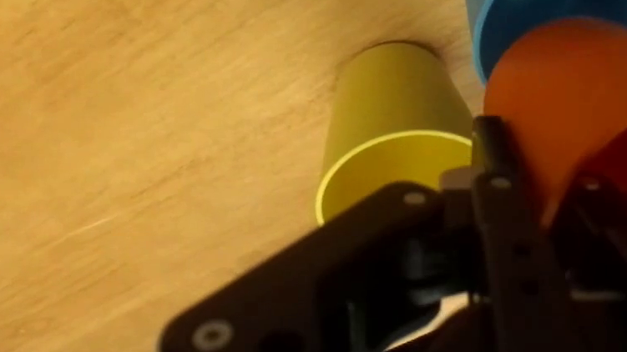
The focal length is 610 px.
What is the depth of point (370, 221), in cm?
11.2
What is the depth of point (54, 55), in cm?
28.5
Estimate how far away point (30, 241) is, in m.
0.353
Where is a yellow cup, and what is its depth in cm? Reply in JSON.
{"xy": [401, 125], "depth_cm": 22.5}
